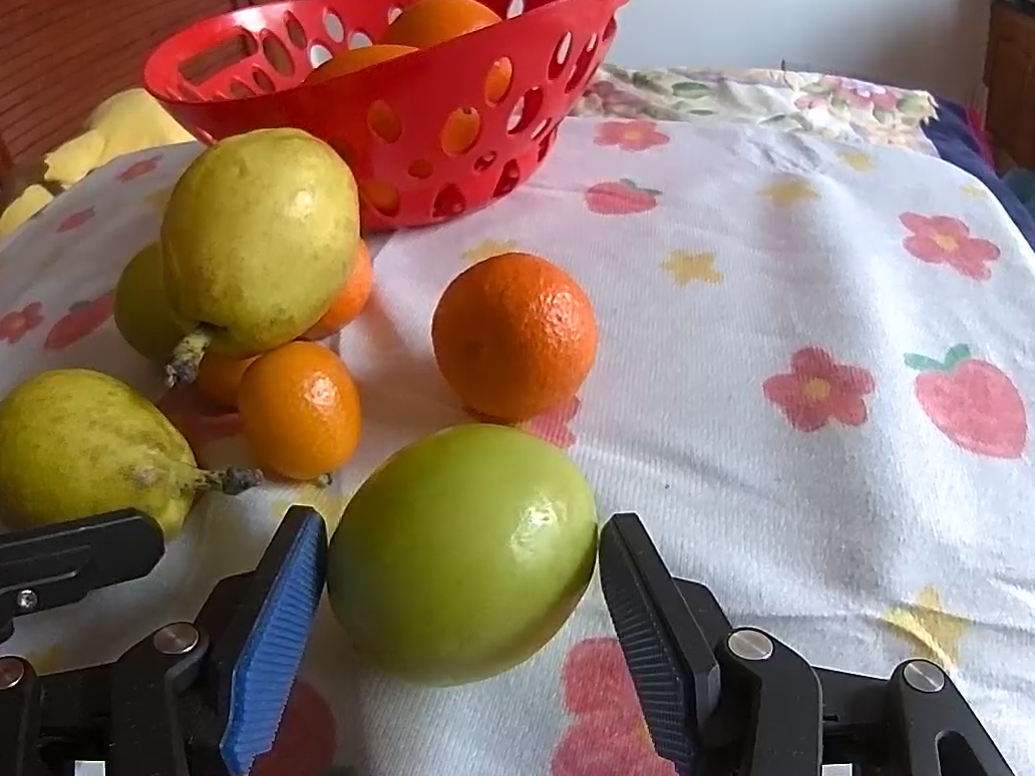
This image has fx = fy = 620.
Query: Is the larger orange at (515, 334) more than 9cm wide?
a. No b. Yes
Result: a. No
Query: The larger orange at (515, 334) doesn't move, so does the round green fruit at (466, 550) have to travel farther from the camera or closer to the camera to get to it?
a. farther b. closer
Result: a. farther
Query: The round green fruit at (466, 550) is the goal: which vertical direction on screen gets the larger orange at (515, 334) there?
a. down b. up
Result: a. down
